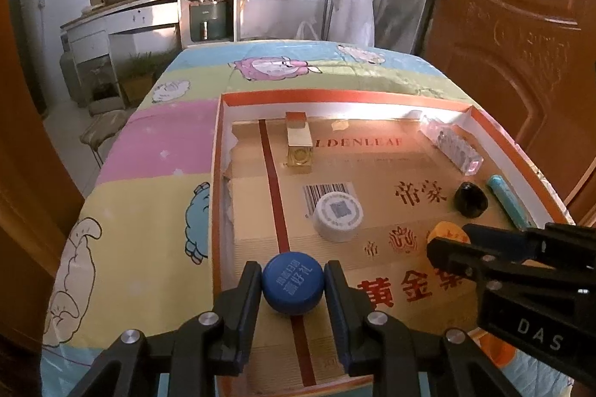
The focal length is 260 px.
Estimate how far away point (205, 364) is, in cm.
6.0
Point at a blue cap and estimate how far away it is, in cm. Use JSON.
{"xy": [293, 280], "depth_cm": 11.4}
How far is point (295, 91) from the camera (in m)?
0.226
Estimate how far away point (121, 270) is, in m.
0.133
